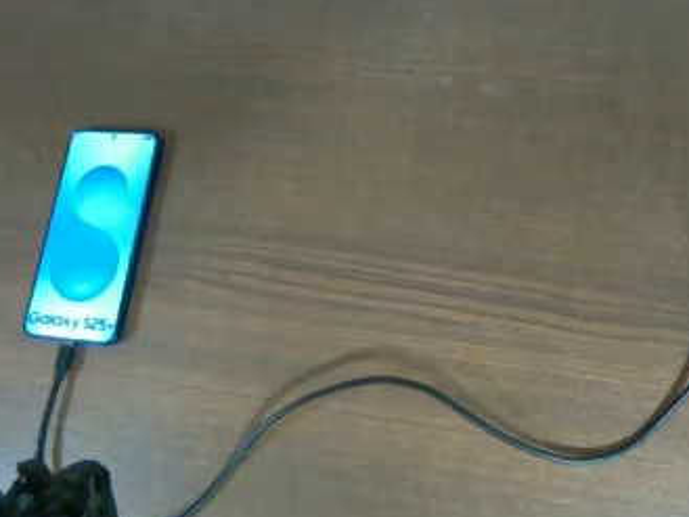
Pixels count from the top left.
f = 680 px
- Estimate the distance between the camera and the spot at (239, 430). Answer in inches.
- The depth of the spot at (239, 430) is 18.3 inches.
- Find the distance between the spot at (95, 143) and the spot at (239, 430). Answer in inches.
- The spot at (95, 143) and the spot at (239, 430) sit about 9.7 inches from each other.
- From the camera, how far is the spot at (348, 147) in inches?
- The spot at (348, 147) sits 19.5 inches from the camera.
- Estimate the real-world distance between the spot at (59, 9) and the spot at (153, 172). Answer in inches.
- The straight-line distance between the spot at (59, 9) and the spot at (153, 172) is 7.3 inches.
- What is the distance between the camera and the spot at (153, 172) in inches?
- The distance between the lens and the spot at (153, 172) is 20.8 inches.
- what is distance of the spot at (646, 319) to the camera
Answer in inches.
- The scene depth at the spot at (646, 319) is 16.1 inches.
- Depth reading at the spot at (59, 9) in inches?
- From the viewpoint of this photo, the spot at (59, 9) is 23.6 inches away.
